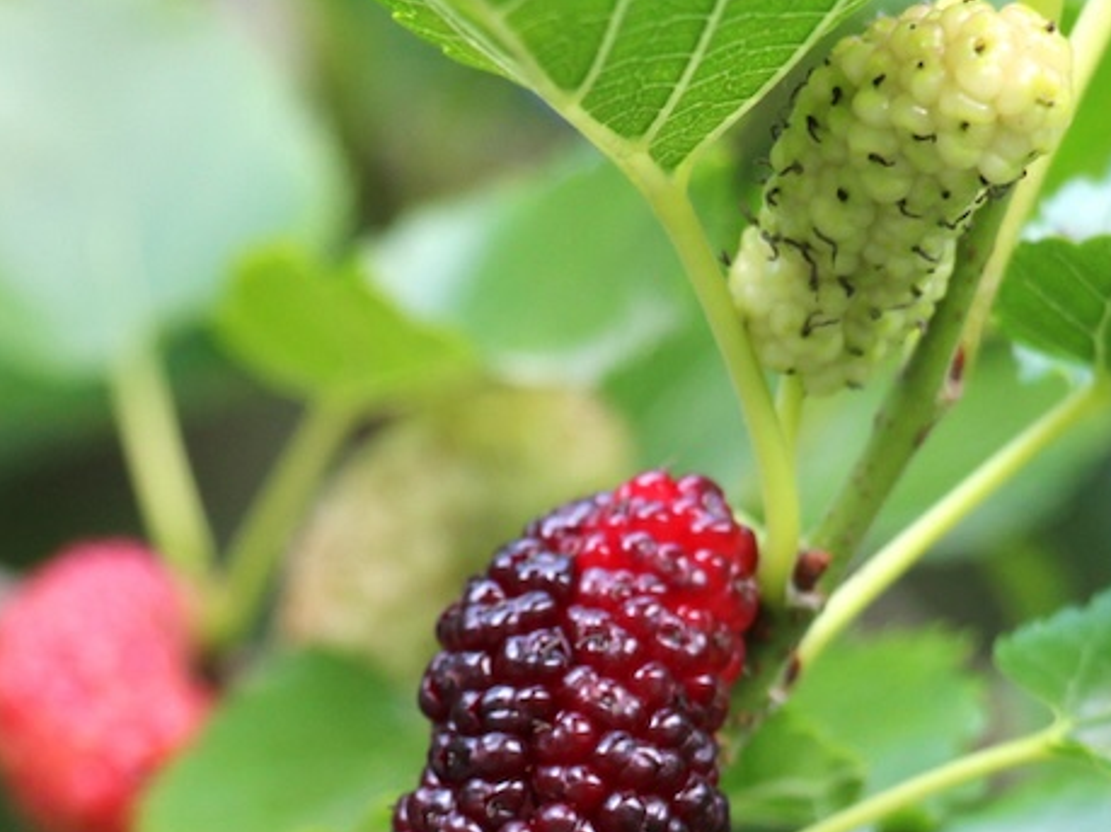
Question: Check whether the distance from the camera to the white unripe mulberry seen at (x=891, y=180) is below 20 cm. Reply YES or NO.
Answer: YES

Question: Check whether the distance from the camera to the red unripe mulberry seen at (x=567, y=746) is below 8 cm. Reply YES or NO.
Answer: NO

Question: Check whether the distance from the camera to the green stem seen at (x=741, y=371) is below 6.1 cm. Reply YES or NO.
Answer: NO

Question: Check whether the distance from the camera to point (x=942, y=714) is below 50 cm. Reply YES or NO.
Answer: YES

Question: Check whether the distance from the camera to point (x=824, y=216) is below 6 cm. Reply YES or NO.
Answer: NO

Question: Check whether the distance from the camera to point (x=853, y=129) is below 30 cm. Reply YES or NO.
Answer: YES

